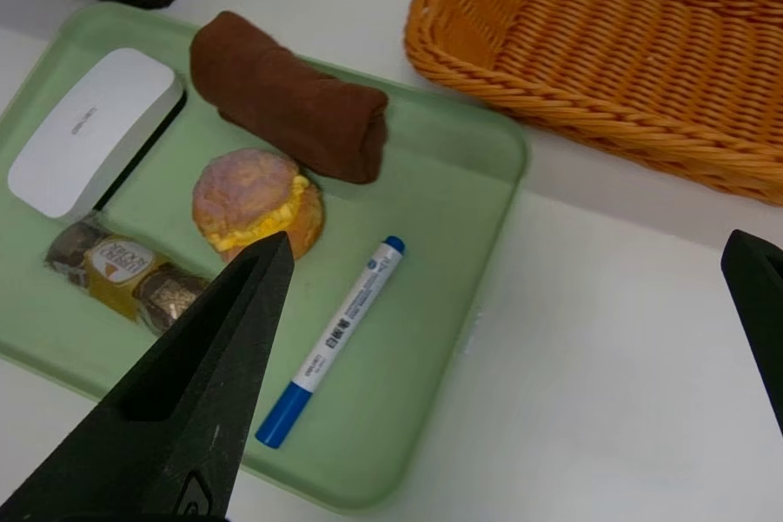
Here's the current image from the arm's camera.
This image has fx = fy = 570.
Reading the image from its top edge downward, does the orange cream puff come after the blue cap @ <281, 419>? No
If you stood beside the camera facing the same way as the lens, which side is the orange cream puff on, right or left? Left
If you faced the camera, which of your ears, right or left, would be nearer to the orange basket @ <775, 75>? Left
